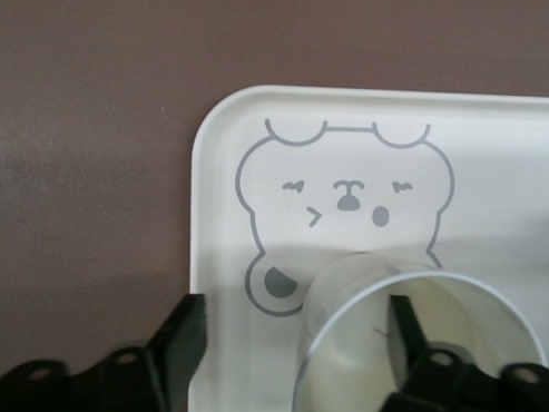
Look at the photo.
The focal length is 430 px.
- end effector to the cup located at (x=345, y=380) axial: 3 cm
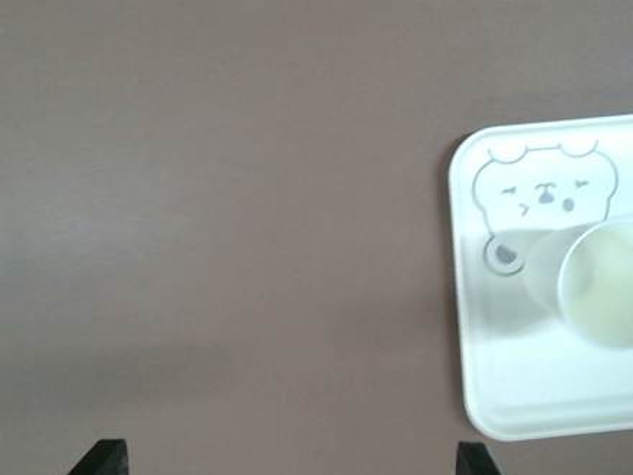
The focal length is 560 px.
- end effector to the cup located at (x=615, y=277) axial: 23 cm
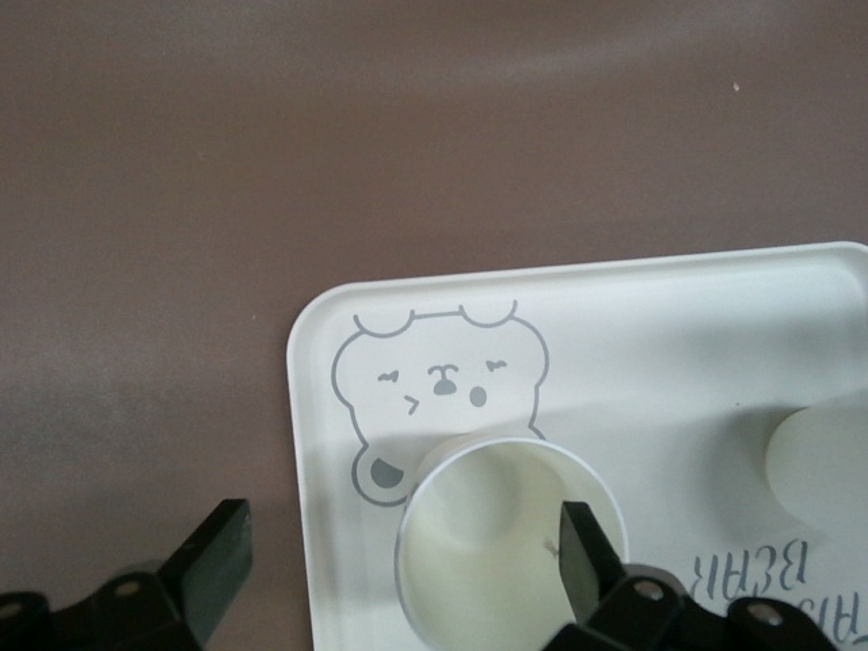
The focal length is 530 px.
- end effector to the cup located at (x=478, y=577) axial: 7 cm
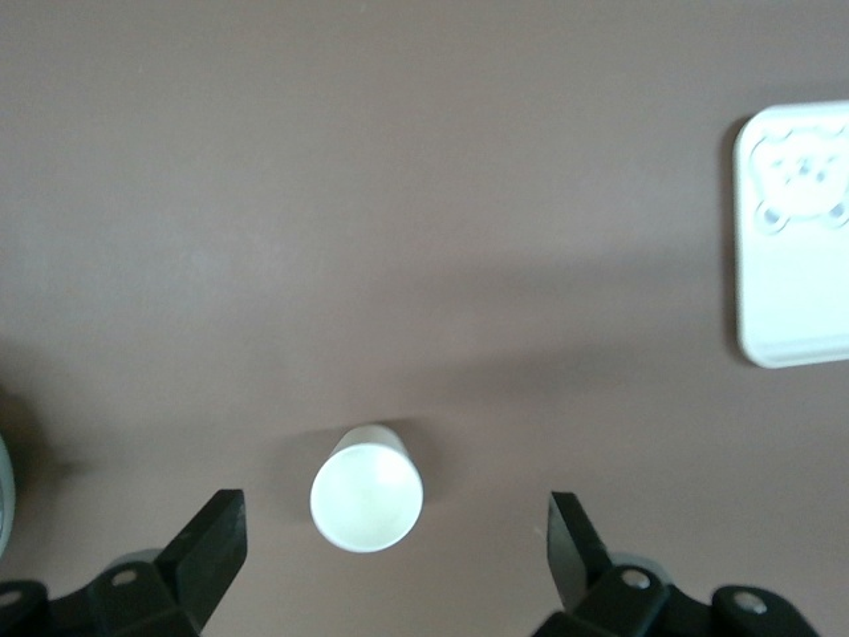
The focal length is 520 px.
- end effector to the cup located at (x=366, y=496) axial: 18 cm
